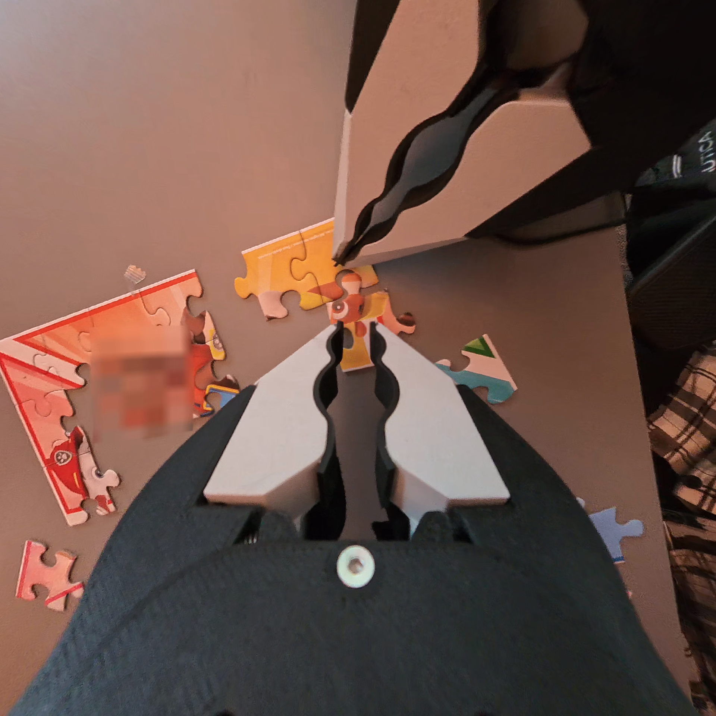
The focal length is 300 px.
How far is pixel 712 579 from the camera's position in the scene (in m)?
0.249

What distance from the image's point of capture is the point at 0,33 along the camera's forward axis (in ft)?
0.507

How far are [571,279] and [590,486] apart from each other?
4.43 inches

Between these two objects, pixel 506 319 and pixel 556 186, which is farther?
pixel 506 319

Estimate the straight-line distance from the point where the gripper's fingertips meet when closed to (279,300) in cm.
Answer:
4.7

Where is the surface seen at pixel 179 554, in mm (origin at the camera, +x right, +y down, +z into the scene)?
(-32, 35, 54)

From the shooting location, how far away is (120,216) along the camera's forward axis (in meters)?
0.162

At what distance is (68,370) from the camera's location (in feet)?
0.570

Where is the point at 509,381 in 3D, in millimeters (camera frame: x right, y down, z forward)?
(81, 12, 161)

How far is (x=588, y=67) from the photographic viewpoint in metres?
0.070

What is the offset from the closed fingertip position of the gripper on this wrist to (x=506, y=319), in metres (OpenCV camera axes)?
(0.078, -0.005, 0.006)

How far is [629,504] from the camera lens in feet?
0.538

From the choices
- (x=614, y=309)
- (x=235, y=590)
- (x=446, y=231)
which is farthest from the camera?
(x=614, y=309)

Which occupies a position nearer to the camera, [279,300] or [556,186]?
[556,186]

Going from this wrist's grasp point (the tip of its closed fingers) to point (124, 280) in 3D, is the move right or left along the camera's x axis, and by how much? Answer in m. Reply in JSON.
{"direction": "left", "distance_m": 0.129}

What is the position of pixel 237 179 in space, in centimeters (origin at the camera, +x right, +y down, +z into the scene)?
(-6.3, -9.4, 15.7)

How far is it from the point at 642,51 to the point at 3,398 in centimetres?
30.6

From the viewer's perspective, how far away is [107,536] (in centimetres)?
18.4

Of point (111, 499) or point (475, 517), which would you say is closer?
point (475, 517)

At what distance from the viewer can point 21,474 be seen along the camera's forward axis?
183mm

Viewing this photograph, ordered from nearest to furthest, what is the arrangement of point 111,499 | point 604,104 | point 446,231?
point 604,104 → point 446,231 → point 111,499

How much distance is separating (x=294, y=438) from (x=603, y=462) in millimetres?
176

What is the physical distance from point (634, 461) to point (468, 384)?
3.86 inches

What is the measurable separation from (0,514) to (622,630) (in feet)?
0.993

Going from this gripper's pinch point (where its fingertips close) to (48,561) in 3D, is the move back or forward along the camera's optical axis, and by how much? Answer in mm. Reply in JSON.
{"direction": "forward", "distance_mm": 37}

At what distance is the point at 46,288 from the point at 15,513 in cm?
14.1

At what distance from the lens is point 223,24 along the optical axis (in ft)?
0.488
